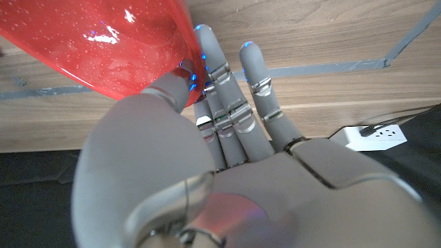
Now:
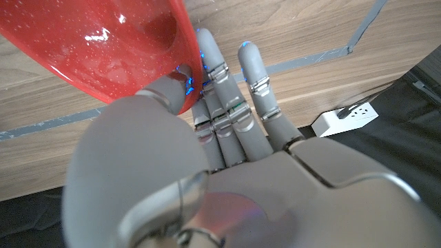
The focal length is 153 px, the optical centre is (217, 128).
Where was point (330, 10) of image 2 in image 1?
[373, 17]
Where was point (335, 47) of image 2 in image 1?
[371, 58]
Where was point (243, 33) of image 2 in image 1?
[277, 29]
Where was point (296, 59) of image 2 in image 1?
[327, 64]
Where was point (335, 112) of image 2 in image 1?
[358, 128]
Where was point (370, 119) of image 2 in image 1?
[396, 143]
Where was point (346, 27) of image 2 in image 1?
[388, 38]
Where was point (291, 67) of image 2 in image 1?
[320, 72]
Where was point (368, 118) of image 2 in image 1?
[394, 141]
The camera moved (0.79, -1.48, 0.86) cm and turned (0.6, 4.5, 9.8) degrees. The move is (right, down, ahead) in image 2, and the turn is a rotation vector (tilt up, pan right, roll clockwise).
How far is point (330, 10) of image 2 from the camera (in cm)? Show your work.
In image 1: (373, 17)
Lens distortion: small, but non-square pixels can throw off triangulation
Depth ≈ 19.9 cm
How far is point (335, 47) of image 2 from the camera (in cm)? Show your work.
In image 1: (371, 58)
Lens distortion: small, but non-square pixels can throw off triangulation
Depth ≈ 25.2 cm
